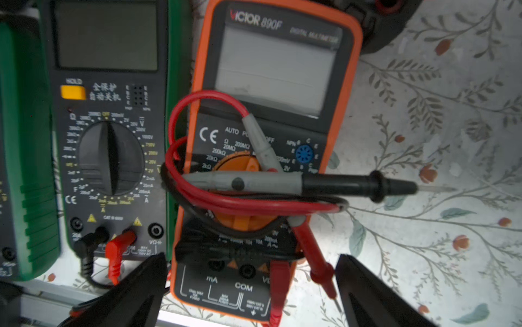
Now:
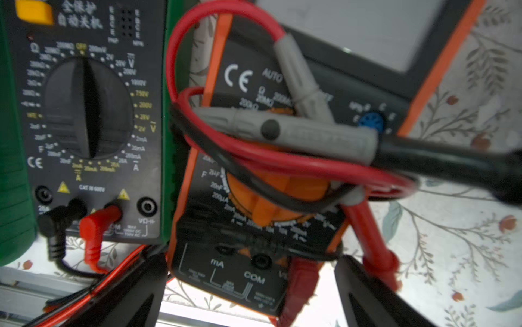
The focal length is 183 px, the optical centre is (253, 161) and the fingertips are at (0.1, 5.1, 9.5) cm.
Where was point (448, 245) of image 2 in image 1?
[409, 262]
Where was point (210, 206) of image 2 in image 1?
[200, 231]
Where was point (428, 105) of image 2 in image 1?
[379, 143]
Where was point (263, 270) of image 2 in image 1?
[249, 278]
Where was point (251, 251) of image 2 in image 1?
[236, 262]
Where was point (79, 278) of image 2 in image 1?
[101, 289]
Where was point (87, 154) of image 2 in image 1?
[110, 192]
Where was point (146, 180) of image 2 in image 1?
[154, 210]
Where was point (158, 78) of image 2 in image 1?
[162, 133]
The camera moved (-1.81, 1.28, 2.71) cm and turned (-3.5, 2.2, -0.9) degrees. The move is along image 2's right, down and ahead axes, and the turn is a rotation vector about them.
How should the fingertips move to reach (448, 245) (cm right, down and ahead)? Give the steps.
In image 1: (409, 262)
Lens distortion: small
Without the rotation = (409, 262) rotated by (3.5, -2.2, 0.9) degrees = (391, 247)
Parallax in x = 391 − 448 = -57 px
Pixels from centre = 391 − 253 = 138 px
Depth = (focal length × move right − pixels from centre × move ahead) / parallax = (183 × (-1.81) − 138 × 2.71) / (-57) = (-331.23 − 373.98) / (-57) = -705.21 / (-57) = 12.4 cm
Right of the camera ≈ 13.2 cm
Down from the camera ≈ 5.3 cm
From the fingertips = (right, down, depth) − fingertips = (13.2, 5.3, 12.4) − (0.1, 5.1, 9.5) = (13.1, 0.2, 2.9) cm
Between the fingers? no
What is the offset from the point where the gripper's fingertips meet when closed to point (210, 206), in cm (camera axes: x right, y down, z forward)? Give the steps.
In image 1: (200, 231)
Lens distortion: small
Without the rotation = (200, 231) rotated by (3.5, -2.2, 0.9) degrees = (192, 218)
Parallax in x = 192 − 210 = -18 px
Pixels from centre = 192 − 253 = -61 px
Depth = (focal length × move right − pixels from centre × move ahead) / parallax = (183 × (-1.81) − (-61) × 2.71) / (-18) = (-331.23 − (-165.31)) / (-18) = -165.92 / (-18) = 9.2 cm
Right of the camera ≈ -2.2 cm
Down from the camera ≈ 2.1 cm
From the fingertips = (right, down, depth) − fingertips = (-2.2, 2.1, 9.2) − (0.1, 5.1, 9.5) = (-2.3, -3.0, -0.3) cm
Between the fingers? no
